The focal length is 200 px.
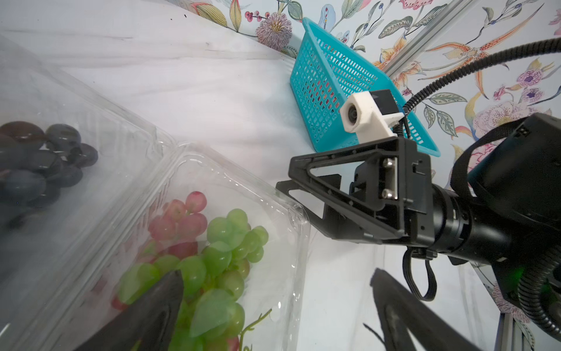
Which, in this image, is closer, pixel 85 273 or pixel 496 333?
pixel 85 273

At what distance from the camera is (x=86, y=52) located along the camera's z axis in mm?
211

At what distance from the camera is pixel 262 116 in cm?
32.8

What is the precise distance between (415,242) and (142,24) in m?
0.401

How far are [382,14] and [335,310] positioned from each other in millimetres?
645

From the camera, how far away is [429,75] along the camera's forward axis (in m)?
0.627

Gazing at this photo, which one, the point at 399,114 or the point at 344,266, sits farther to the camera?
the point at 344,266

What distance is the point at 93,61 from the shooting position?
21.1 centimetres

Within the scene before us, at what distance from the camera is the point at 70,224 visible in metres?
0.143

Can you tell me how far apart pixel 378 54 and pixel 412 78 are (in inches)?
5.73

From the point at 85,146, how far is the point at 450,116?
814mm

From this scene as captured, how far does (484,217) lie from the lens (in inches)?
6.03

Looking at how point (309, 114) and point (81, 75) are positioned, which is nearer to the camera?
point (81, 75)

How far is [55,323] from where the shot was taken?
11.9 cm

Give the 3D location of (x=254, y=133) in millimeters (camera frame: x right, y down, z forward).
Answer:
(-36, -53, 296)

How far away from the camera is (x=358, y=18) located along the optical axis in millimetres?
503

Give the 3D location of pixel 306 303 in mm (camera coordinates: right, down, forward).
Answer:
(31, 135, 215)
